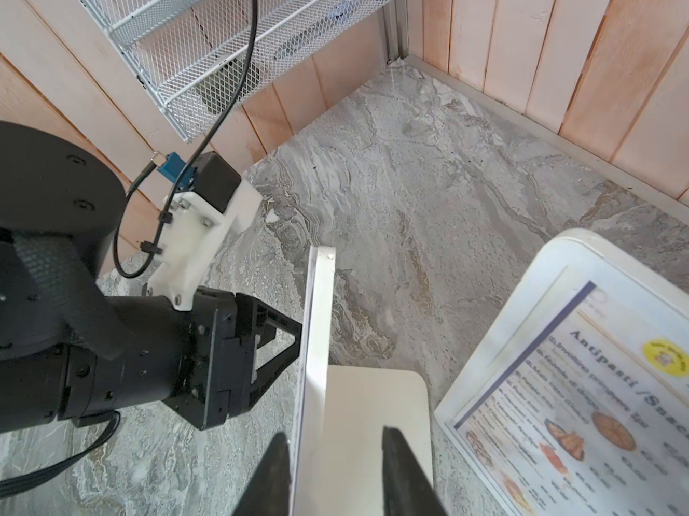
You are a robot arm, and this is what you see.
The camera sees the spot at pixel column 535, row 348 at a depth of 6.8 in.
Going straight from the spot at pixel column 132, row 115 to the spot at pixel column 454, row 150 covers 15.8 in.
Between the spot at pixel column 385, row 401 and the spot at pixel column 132, row 115, the one closer to the camera is the spot at pixel column 385, row 401.
Seen from the camera, the spot at pixel column 454, row 150 lies further off than the spot at pixel column 557, row 425 by about 9.9 in.
The spot at pixel column 438, row 147 lies at roughly 17.5 in from the camera.
Measured point to point, the spot at pixel column 438, row 147 and the spot at pixel column 535, row 348 are 12.7 in apart.
From the spot at pixel column 557, row 425 to the spot at pixel column 29, row 375 it is 9.4 in.
